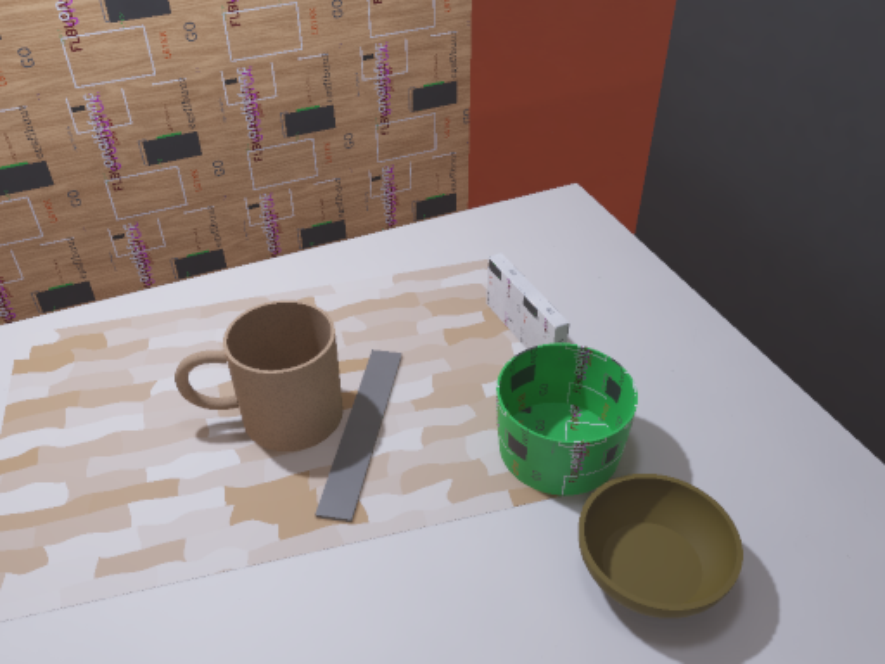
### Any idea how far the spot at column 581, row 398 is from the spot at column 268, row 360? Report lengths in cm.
25

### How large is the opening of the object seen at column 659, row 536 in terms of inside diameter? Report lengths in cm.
10

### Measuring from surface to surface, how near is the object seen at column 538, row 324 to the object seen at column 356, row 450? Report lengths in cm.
10

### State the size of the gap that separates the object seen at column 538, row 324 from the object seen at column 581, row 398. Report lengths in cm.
3

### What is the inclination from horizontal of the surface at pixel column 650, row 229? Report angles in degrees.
90

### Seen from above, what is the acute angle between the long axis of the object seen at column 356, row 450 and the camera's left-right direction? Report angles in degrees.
80

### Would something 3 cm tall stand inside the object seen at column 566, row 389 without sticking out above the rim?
Yes

